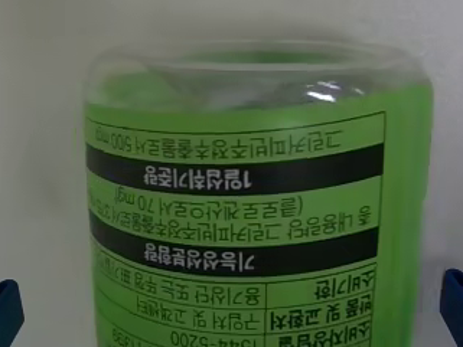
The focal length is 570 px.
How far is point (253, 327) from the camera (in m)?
0.085
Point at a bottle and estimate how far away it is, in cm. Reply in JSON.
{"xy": [253, 301], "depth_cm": 8.4}
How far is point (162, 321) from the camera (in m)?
0.089
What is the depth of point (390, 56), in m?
0.131
